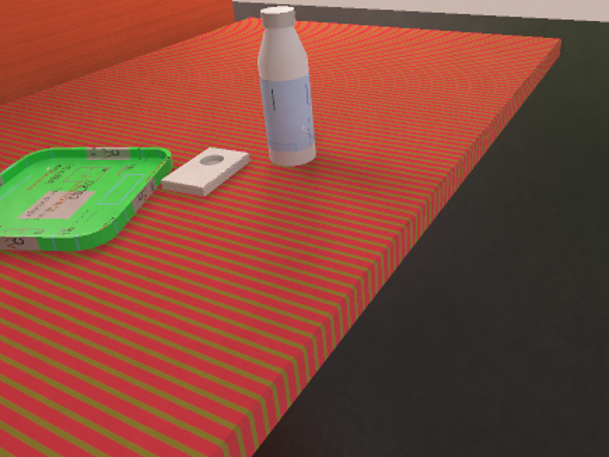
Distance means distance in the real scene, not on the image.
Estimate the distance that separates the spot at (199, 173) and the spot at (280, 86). 111 mm.
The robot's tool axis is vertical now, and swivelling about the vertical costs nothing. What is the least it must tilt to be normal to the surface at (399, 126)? 0°.
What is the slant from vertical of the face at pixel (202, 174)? 90°.
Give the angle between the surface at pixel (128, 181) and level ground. 0°.
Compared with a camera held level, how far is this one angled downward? 31°.
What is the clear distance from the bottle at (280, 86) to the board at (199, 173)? 20 mm.
